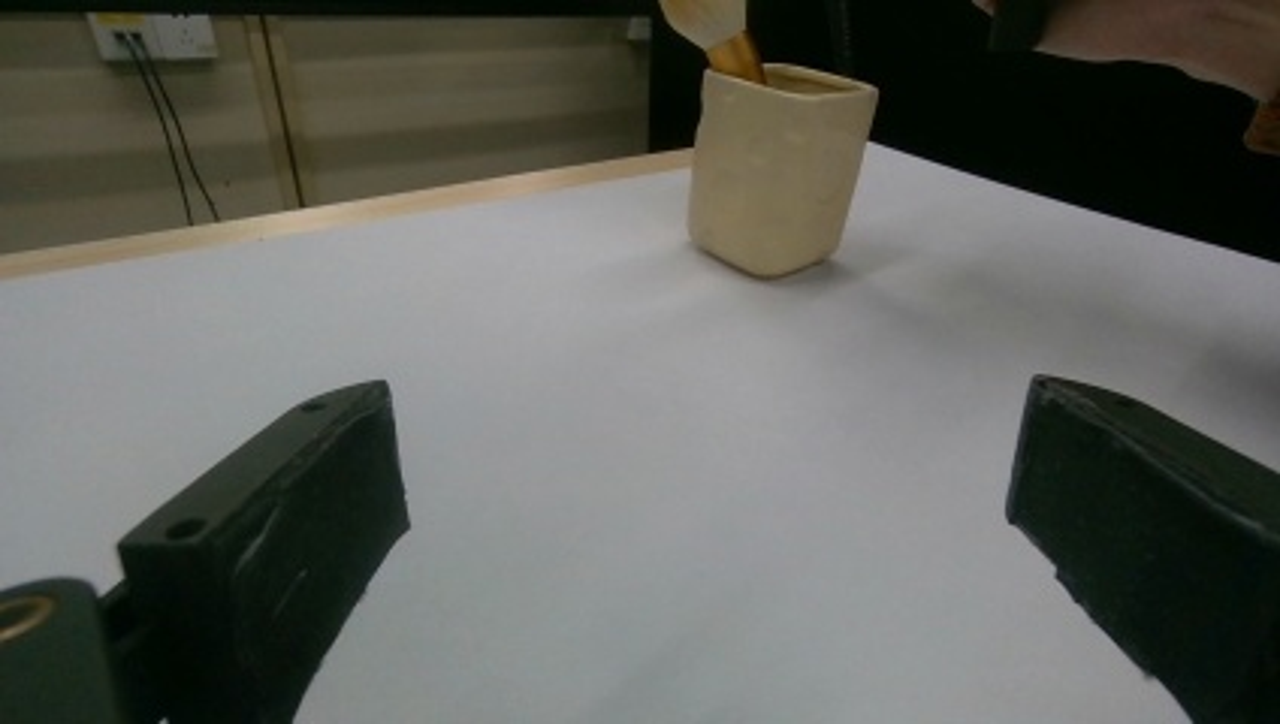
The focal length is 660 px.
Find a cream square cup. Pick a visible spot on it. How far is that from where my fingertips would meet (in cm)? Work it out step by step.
Where the fingertips would meet: at (696, 406), depth ≈ 11.4 cm
Cream square cup: at (783, 128), depth ≈ 34.6 cm
Forward = object depth − fingertip depth = 34.6 − 11.4 = 23.2 cm
Right of the fingertips ≈ 6.6 cm
Down from the fingertips ≈ -13.2 cm
Distance = √(forward² + right² + down²) = √(23.2² + 6.6² + (-13.2)²) = 27.5 cm
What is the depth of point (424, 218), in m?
0.44
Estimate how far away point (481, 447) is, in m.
0.25
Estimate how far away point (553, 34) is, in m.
1.57
